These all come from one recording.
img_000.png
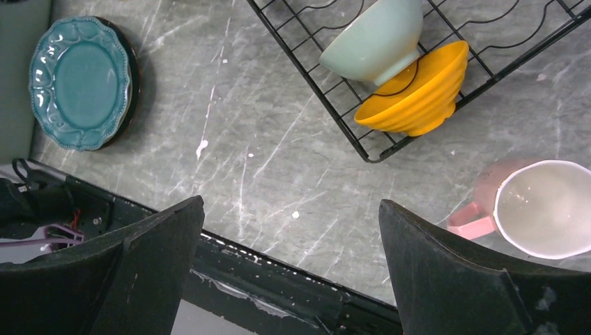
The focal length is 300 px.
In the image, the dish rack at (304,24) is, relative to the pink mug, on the left.
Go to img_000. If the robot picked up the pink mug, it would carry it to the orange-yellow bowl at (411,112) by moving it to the left in the frame.
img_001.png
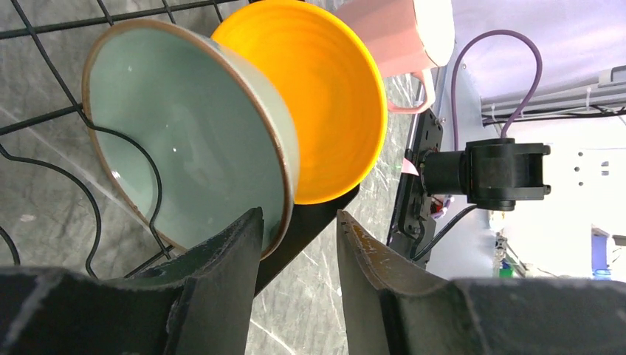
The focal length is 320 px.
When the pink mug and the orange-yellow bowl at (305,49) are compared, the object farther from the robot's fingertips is the pink mug.
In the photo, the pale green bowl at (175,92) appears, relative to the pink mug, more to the left.
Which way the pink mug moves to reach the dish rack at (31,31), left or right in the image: left.
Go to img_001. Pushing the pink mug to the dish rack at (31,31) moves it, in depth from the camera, closer
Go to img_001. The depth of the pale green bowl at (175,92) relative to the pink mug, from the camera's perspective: closer.
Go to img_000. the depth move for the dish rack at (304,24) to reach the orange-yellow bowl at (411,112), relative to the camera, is closer
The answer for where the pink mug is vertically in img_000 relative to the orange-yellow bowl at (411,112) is down.
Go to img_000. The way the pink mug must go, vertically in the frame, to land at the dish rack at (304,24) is up.
